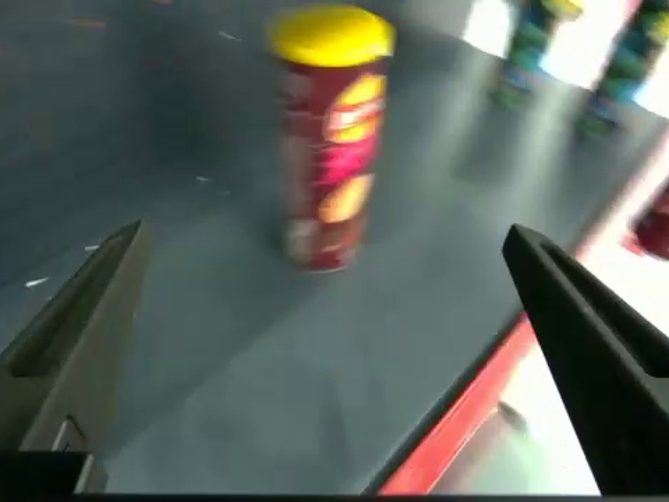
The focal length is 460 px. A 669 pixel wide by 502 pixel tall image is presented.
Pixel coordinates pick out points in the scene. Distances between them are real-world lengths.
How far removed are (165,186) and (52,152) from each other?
10.5 cm

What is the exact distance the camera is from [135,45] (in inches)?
12.53

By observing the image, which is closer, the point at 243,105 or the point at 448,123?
the point at 243,105

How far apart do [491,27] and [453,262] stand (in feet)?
1.43

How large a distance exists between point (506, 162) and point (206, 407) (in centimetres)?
40.7

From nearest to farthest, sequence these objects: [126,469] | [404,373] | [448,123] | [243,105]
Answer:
[126,469] → [404,373] → [243,105] → [448,123]

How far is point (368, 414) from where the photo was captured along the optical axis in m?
0.33

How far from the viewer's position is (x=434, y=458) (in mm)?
318

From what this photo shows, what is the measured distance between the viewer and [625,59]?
511 millimetres

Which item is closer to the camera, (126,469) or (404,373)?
(126,469)

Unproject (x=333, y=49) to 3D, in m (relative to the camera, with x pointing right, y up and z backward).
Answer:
(-0.001, 0.116, -0.266)

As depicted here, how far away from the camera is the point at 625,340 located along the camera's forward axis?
95mm

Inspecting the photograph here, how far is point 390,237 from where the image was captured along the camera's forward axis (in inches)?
17.46

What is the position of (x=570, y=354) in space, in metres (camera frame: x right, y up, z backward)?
(0.050, -0.022, -0.101)

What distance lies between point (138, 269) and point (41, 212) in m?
0.28

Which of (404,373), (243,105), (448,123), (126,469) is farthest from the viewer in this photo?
(448,123)

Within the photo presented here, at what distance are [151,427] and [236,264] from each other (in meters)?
0.16

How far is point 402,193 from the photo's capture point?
1.596ft

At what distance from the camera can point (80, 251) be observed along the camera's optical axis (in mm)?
367

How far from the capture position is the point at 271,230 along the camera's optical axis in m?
0.44

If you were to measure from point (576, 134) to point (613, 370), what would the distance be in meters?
0.56

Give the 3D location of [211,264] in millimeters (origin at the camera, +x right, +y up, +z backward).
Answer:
(-114, -12, -413)

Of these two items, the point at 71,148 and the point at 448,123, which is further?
the point at 448,123
